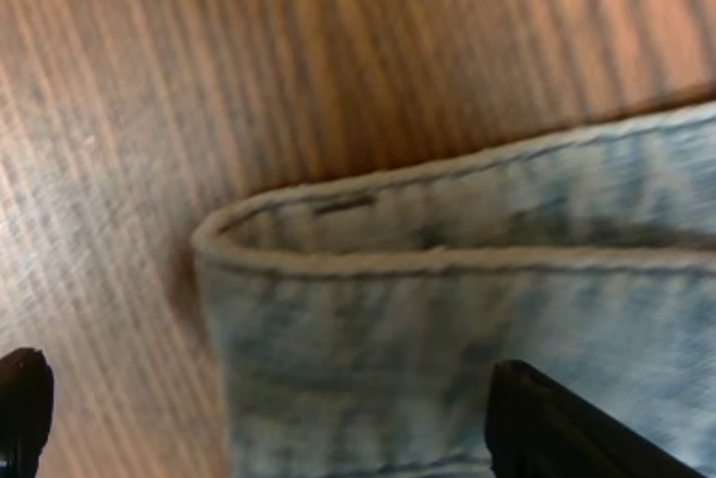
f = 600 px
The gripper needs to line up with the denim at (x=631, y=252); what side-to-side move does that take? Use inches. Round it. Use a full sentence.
The side offset from the fingertips to the denim at (x=631, y=252) works out to 3 inches right.
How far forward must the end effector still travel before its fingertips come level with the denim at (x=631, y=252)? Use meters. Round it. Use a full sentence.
In the gripper's forward direction, the gap from the tips to the denim at (x=631, y=252) measures 0.02 meters.
